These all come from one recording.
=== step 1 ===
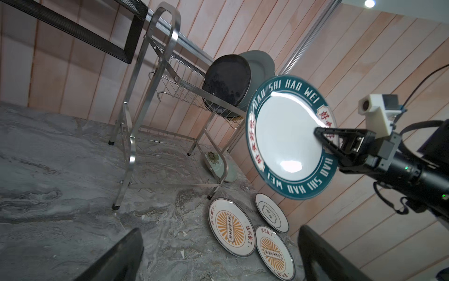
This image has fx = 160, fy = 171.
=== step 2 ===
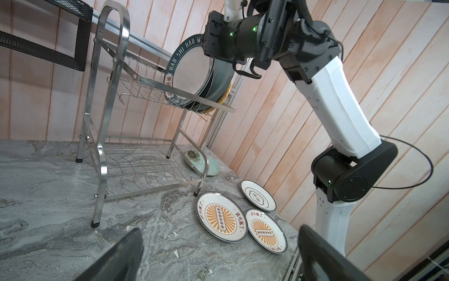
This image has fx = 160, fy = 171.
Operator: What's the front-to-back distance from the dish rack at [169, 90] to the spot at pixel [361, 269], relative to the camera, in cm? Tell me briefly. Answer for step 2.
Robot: Roughly 33.8 cm.
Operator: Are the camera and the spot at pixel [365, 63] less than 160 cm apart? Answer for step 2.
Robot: yes
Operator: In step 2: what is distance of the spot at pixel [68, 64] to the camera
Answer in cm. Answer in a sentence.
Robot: It's roughly 36.4 cm from the lens.
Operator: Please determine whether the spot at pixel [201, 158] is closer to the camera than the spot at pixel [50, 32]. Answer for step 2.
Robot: no
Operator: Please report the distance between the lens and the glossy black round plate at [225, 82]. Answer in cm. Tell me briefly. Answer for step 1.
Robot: 46.9 cm.
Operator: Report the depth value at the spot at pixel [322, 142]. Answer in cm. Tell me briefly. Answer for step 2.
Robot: About 73.9 cm.
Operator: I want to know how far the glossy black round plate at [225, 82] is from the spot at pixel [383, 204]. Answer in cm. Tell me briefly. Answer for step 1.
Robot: roughly 73.1 cm
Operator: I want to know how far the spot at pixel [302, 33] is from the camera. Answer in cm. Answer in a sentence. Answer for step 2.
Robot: I'd estimate 22.2 cm.
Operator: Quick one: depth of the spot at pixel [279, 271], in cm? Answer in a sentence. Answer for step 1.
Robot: The spot at pixel [279, 271] sits about 52.9 cm away.
